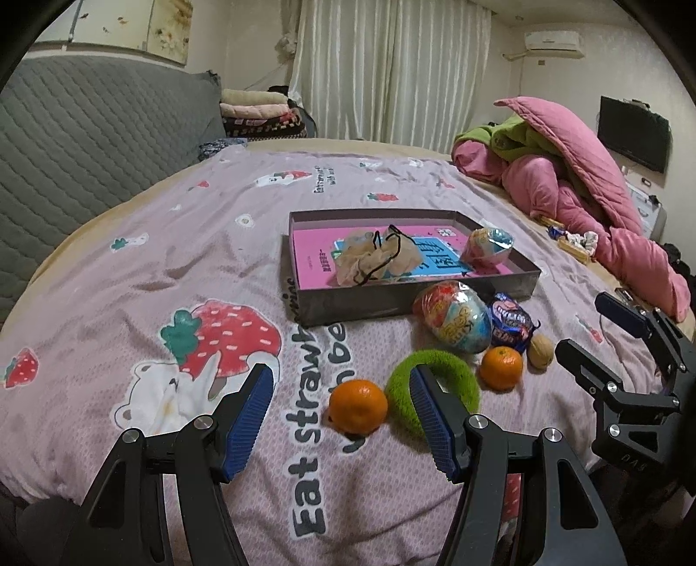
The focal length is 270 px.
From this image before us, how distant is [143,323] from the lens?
20.4 centimetres

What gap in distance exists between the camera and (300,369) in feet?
0.656

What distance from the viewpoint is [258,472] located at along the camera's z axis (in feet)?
0.426

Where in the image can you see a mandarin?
(358,406)

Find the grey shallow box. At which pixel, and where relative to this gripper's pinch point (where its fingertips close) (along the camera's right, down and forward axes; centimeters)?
(369, 304), offset (2.4, -3.0, 11.0)

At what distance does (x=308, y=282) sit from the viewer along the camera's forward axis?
0.284 meters

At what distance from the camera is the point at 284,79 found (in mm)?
1996

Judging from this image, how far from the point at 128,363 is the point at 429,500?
0.829 ft

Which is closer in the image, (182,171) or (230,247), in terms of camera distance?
(230,247)

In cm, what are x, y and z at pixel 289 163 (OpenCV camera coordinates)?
(-17.5, -43.9, 78.5)

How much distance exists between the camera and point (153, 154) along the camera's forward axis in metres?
0.703

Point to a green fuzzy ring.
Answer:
(461, 374)

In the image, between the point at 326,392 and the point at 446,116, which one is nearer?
the point at 326,392

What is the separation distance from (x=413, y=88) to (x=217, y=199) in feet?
9.214

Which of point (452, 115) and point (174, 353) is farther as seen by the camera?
point (452, 115)

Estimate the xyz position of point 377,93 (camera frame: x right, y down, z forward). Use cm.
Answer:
(34.8, -212.0, 217.3)

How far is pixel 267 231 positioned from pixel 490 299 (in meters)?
0.324

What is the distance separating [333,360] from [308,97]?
2.820m

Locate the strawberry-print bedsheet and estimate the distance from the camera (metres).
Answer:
(130,270), 0.281 metres

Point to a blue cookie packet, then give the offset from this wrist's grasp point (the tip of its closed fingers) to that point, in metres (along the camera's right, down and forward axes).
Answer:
(510, 325), offset (0.160, -0.009, 0.091)

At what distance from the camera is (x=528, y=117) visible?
557mm

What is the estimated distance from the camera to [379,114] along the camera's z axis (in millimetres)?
2329

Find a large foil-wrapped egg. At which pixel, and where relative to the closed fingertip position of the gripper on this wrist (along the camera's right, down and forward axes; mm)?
(453, 315), offset (89, -21, 74)
